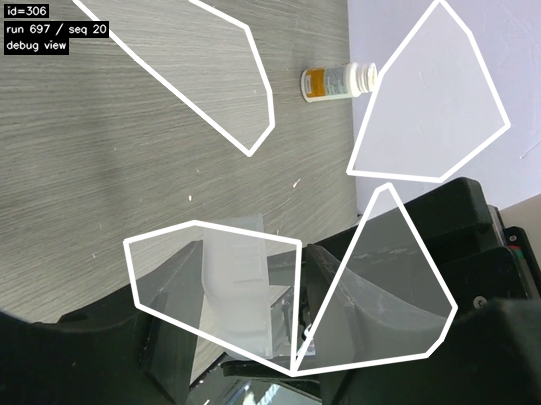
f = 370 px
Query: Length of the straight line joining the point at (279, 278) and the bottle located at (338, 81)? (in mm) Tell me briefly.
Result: Roughly 423 mm.
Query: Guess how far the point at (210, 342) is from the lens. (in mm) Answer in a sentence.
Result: The point at (210, 342) sits about 403 mm away.
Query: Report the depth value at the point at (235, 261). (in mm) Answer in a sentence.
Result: The depth is 132 mm.
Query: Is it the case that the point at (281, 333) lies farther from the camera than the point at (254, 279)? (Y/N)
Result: Y
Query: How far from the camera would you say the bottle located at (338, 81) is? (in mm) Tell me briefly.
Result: 536 mm, roughly.
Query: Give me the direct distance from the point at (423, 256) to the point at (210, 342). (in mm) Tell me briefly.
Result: Just about 298 mm.
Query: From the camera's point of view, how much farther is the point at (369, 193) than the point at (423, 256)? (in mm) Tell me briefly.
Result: About 670 mm further away.
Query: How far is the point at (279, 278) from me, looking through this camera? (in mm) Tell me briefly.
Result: Depth: 184 mm.
